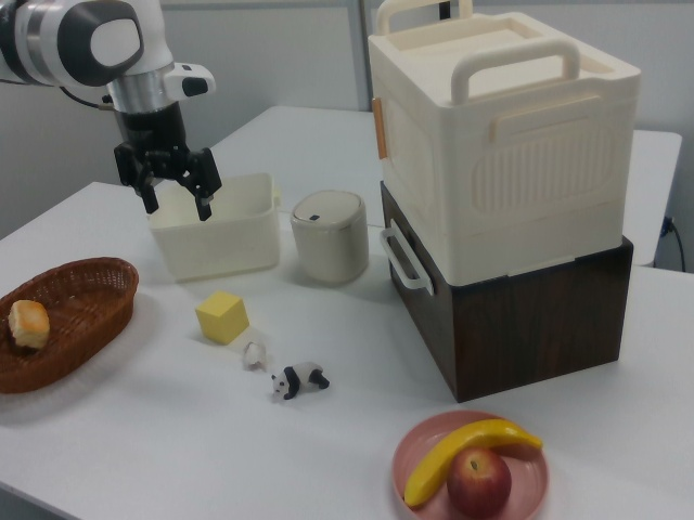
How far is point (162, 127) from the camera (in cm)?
83.8
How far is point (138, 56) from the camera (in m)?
0.759
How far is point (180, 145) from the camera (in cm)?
86.7
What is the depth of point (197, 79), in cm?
83.2
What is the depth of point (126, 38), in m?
0.728
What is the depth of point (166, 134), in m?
0.845
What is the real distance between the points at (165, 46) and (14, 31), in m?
0.171
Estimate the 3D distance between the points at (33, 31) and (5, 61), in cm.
6.0
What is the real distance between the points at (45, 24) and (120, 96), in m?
0.136
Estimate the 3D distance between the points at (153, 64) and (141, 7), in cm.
6.6
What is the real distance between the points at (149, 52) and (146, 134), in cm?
10.4
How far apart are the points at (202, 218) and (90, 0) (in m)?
0.315
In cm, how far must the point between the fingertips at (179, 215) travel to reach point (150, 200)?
4.7
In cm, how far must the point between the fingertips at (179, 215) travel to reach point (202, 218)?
4.8
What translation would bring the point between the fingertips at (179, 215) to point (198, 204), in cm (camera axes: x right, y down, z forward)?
3.7, -1.2, -4.1
